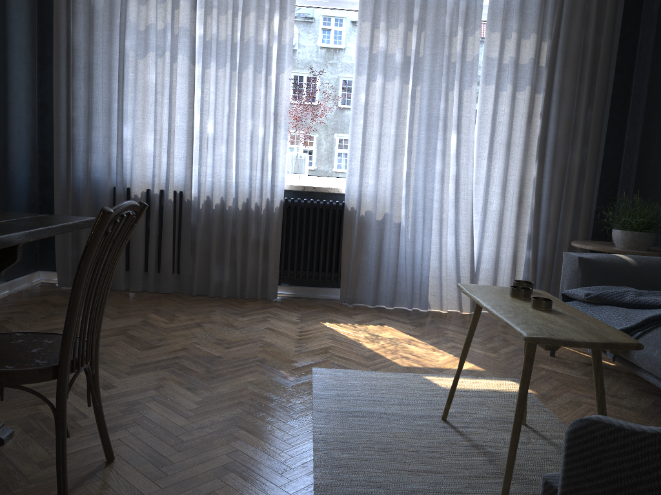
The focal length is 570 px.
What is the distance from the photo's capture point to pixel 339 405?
2.31 metres

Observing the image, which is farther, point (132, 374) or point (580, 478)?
point (132, 374)

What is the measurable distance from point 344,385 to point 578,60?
9.52 ft

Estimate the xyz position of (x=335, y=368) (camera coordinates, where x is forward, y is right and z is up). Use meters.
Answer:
(2.76, 0.03, -0.54)

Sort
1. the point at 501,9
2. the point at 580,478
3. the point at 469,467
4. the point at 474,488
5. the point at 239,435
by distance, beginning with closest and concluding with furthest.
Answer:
the point at 580,478 < the point at 474,488 < the point at 469,467 < the point at 239,435 < the point at 501,9

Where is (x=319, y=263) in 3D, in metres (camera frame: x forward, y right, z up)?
(4.15, -0.08, -0.05)

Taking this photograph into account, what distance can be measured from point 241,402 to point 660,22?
3782mm

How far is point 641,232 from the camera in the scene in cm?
330

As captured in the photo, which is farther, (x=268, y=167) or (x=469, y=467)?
(x=268, y=167)

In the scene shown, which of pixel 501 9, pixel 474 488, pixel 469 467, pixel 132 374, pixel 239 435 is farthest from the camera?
pixel 501 9

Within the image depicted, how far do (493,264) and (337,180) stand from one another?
1.32 metres

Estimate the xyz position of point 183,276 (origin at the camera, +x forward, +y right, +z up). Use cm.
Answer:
(411, -105, -14)

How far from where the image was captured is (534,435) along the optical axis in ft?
7.05

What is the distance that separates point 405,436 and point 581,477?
121 centimetres

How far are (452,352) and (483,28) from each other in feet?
8.45

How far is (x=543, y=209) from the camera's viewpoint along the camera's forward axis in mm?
4116

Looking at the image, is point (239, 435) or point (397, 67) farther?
point (397, 67)

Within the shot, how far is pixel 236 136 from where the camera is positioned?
12.9 feet

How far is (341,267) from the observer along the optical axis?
4.16m

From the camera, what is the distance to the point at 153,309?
12.0 ft

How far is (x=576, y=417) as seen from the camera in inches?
92.9

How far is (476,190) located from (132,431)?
293 cm

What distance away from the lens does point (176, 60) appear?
12.7 ft
